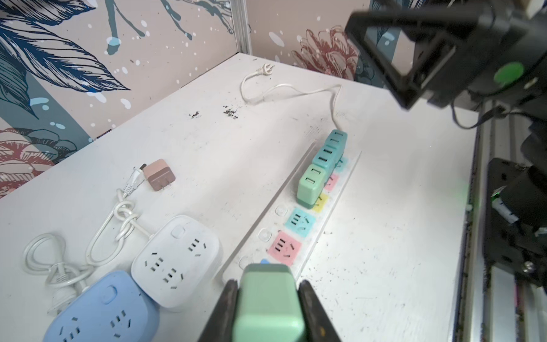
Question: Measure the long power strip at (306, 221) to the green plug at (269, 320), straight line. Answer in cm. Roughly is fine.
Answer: Roughly 23 centimetres

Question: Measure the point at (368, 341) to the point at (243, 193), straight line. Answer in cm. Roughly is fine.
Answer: Roughly 25 centimetres

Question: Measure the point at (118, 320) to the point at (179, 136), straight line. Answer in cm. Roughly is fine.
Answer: Roughly 34 centimetres

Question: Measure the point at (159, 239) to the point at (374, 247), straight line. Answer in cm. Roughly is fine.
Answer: Roughly 30 centimetres

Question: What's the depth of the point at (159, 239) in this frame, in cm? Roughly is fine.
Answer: Roughly 29 centimetres

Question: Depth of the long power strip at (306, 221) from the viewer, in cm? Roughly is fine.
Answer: Roughly 29 centimetres

